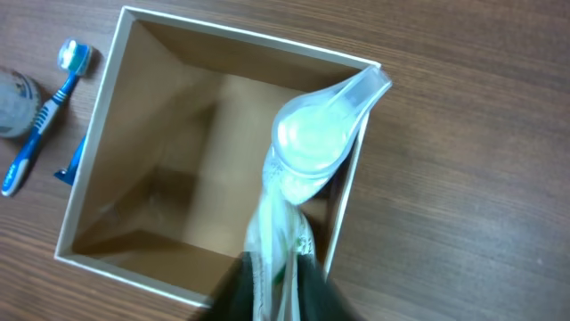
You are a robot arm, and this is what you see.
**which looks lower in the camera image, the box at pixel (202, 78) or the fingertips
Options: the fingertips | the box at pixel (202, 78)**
the fingertips

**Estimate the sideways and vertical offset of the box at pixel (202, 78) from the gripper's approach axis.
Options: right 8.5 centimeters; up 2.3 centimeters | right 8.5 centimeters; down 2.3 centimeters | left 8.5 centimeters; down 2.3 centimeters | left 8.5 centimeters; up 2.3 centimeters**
left 8.5 centimeters; up 2.3 centimeters

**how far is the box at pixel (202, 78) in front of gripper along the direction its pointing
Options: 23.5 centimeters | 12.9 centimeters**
23.5 centimeters

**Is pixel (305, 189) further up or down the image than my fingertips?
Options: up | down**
up

